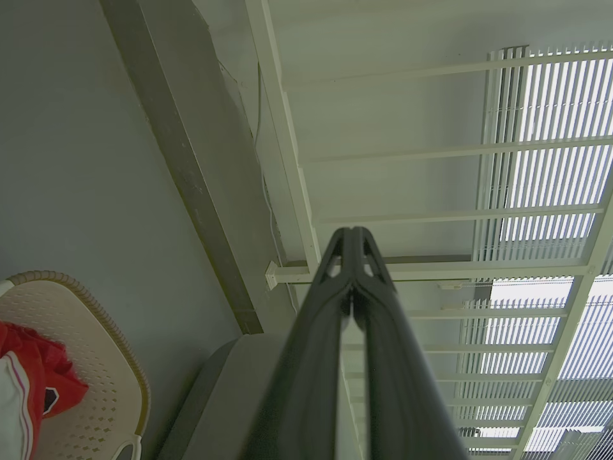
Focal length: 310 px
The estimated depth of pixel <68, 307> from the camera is 38.6 centimeters.
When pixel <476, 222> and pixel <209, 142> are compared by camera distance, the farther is pixel <476, 222>.
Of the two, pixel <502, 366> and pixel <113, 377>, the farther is pixel <502, 366>.
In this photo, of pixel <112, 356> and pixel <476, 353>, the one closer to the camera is pixel <112, 356>.
